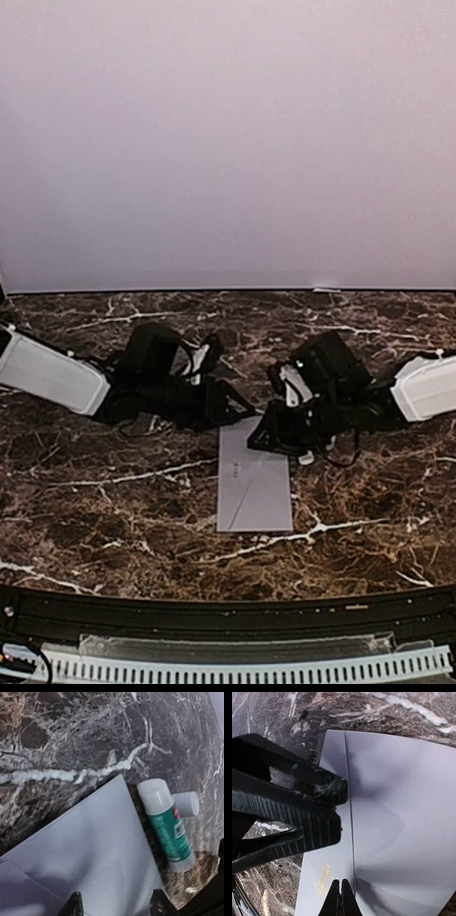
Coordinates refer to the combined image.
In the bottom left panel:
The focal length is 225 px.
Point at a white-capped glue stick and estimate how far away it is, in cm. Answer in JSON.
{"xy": [169, 831], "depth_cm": 16.0}
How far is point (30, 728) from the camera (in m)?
0.102
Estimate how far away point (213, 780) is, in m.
0.349
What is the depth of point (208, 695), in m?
0.477
